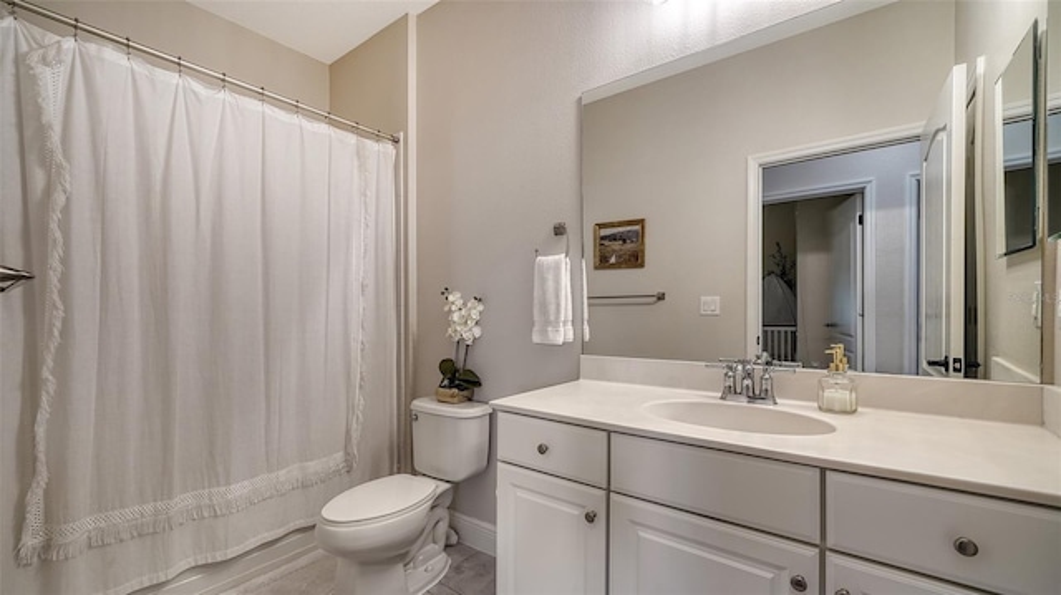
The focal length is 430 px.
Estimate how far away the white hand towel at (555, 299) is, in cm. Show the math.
Edge pixels: (553, 254), (552, 345)
Actual span ≈ 36.2 cm
Span in pixels = √((553 - 552)² + (345 - 254)²) = 91 px
Depth = focal length × actual span / span in pixels = 430 × 36.2 / 91 = 171.1 cm
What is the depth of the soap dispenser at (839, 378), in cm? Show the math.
Edge pixels: (837, 343), (837, 413)
Actual span ≈ 19.3 cm
Span in pixels = 413 - 343 = 70 px
Depth = focal length × actual span / span in pixels = 430 × 19.3 / 70 = 118.6 cm
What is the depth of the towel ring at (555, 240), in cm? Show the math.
Edge pixels: (533, 251), (570, 251)
Actual span ≈ 15.3 cm
Span in pixels = 570 - 533 = 37 px
Depth = focal length × actual span / span in pixels = 430 × 15.3 / 37 = 177.8 cm
